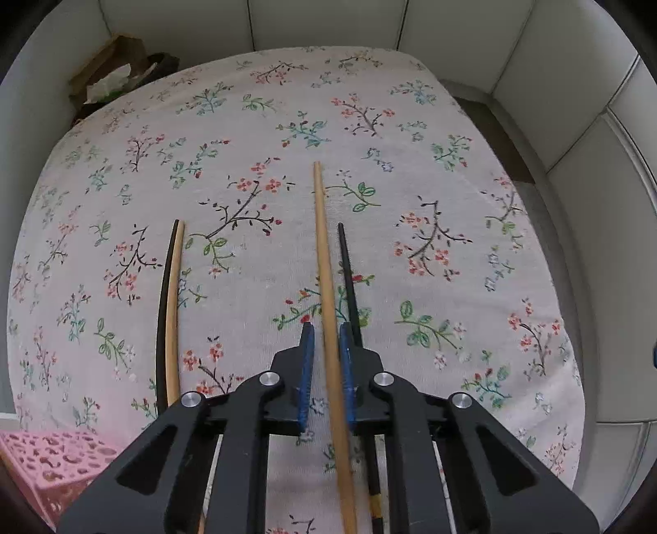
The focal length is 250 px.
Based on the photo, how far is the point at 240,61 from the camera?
204mm

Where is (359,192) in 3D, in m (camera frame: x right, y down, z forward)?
(0.020, -0.050, 0.158)

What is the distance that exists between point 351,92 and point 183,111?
0.523ft

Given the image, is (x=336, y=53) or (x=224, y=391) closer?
(x=224, y=391)

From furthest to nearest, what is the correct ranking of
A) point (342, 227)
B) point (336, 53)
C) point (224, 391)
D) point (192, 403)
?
1. point (336, 53)
2. point (342, 227)
3. point (224, 391)
4. point (192, 403)

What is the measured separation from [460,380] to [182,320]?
16.7cm

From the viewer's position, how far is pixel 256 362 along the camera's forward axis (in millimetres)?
125

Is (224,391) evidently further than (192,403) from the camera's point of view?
Yes

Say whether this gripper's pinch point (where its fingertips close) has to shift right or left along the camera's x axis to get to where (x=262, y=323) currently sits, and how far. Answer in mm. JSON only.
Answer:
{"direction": "left", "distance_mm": 35}

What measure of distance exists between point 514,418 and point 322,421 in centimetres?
13.1

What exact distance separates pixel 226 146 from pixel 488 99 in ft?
3.306

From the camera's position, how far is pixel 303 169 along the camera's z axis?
161 millimetres

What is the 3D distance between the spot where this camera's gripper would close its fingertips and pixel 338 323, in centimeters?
0.9

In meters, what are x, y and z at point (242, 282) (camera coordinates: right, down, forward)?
(-0.049, 0.007, 0.137)

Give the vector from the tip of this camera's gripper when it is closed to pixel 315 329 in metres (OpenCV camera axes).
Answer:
(-0.006, -0.003, 0.002)

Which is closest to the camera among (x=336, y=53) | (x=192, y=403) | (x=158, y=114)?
(x=192, y=403)

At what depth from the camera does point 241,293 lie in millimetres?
135

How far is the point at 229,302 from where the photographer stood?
5.26 inches

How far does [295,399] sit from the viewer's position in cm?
7.2

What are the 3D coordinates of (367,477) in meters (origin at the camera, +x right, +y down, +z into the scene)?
(0.021, 0.116, 0.105)

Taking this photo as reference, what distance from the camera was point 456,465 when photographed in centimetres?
4.7

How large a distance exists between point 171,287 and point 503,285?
0.214 m

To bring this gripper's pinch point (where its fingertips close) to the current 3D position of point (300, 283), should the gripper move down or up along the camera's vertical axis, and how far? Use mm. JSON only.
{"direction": "up", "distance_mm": 27}

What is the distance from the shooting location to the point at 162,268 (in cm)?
13.6

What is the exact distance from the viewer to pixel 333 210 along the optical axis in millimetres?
153

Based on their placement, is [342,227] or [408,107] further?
[408,107]

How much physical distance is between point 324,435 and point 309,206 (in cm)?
13.3
